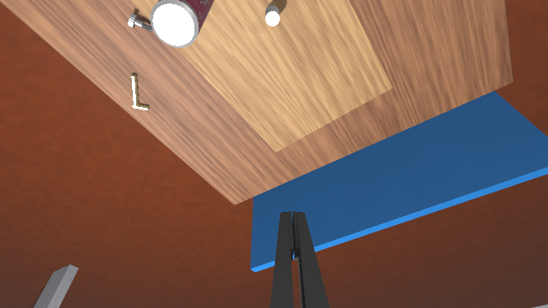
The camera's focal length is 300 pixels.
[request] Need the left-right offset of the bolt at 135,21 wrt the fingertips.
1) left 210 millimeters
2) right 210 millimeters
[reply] 1
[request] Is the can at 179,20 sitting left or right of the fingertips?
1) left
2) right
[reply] 1
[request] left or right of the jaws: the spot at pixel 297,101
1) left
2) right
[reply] 2
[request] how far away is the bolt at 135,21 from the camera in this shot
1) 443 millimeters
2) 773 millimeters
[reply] 1
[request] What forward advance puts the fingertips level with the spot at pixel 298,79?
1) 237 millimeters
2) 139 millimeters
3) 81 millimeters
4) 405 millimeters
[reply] 4
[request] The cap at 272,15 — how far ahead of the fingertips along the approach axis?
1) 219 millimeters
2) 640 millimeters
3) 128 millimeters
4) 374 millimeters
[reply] 4
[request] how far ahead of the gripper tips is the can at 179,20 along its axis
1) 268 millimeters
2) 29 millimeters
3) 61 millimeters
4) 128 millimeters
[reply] 1
